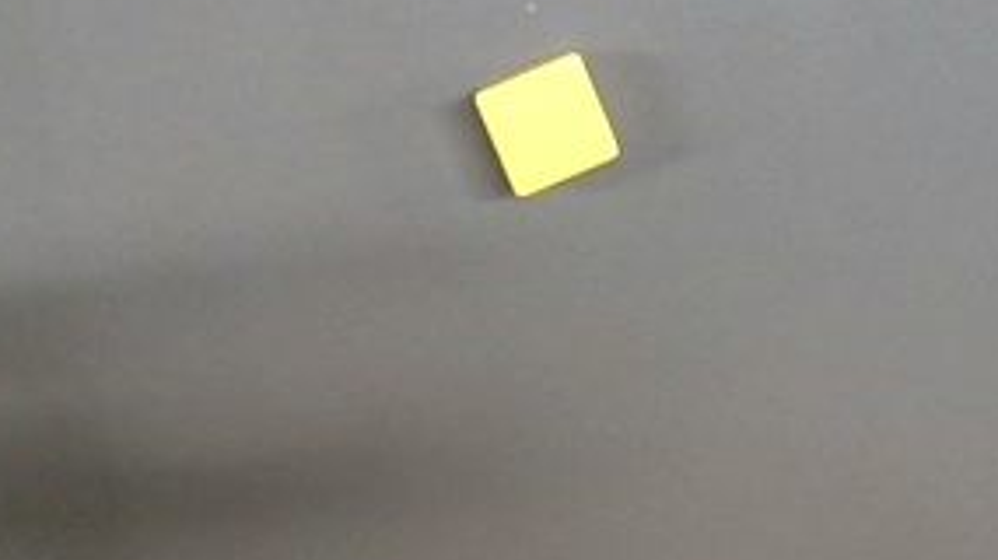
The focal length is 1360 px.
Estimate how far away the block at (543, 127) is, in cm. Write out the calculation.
Real size ≈ 5.3 cm
Edges: (491, 149), (601, 103)
Apparent size = √((601 - 491)² + (149 - 103)²) = 119 px
Depth = focal length · real size / apparent size = 1360 · 5.3 / 119 = 60.6 cm
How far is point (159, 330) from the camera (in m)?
0.66
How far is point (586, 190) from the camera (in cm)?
64.6
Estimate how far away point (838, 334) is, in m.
0.66
